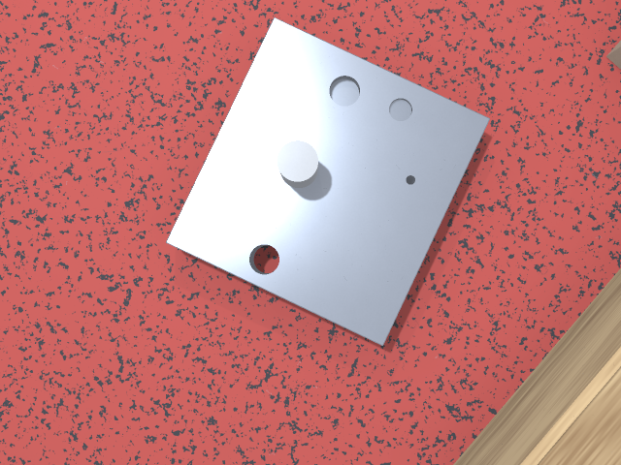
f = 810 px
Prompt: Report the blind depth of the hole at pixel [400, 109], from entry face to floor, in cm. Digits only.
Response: 0.3

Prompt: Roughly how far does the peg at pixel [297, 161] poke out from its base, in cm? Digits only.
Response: 3.5

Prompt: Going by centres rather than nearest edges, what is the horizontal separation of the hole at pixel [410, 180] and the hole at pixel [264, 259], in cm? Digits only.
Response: 8.6

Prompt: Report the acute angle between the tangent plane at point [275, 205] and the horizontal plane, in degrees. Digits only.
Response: 0

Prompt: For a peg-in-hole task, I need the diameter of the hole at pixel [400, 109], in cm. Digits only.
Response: 1.2

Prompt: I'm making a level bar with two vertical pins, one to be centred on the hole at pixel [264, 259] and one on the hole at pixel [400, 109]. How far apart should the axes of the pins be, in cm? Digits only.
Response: 10.5

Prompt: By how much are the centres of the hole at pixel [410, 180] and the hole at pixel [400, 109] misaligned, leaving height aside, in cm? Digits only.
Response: 3.7

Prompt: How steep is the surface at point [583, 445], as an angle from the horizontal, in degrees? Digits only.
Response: 0

